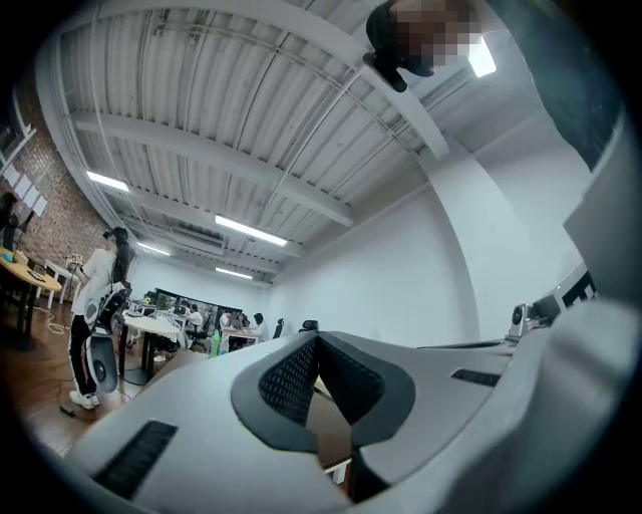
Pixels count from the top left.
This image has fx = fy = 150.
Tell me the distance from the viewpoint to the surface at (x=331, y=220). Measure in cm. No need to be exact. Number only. 292
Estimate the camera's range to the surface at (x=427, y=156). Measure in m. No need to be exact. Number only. 1.37
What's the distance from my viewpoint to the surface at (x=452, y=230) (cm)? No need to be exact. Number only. 126
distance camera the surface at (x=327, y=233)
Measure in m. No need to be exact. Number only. 3.09
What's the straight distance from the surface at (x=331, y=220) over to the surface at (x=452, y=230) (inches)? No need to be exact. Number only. 81
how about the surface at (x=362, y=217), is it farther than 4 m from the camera Nope.
